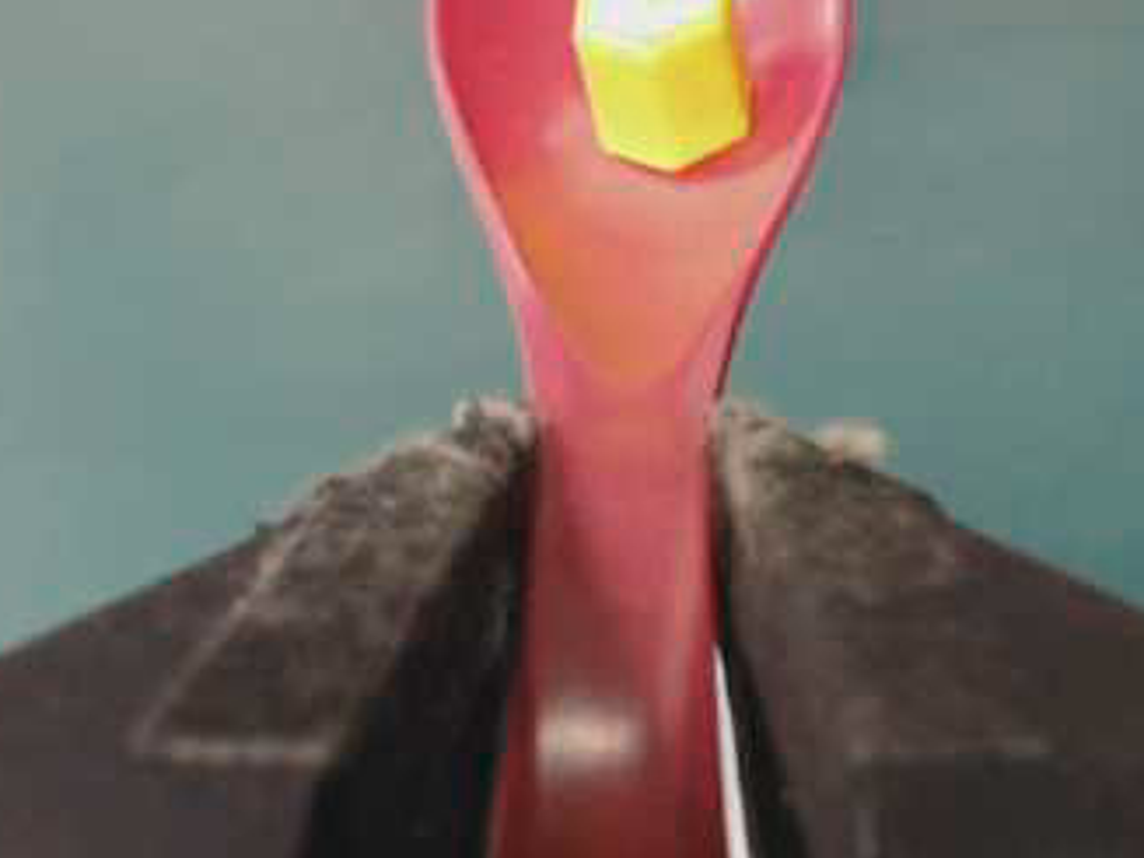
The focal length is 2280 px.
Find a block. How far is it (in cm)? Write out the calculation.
Pixel: (666, 54)
Edges: (582, 73), (738, 47)
Apparent span = √((738 - 582)² + (73 - 47)²) = 158 px
Physical span ≈ 1.2 cm
Depth = focal length · physical span / apparent span = 2280 · 1.2 / 158 = 17.3 cm
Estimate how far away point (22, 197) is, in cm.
57.2
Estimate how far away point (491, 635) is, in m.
0.126
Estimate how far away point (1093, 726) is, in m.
0.090
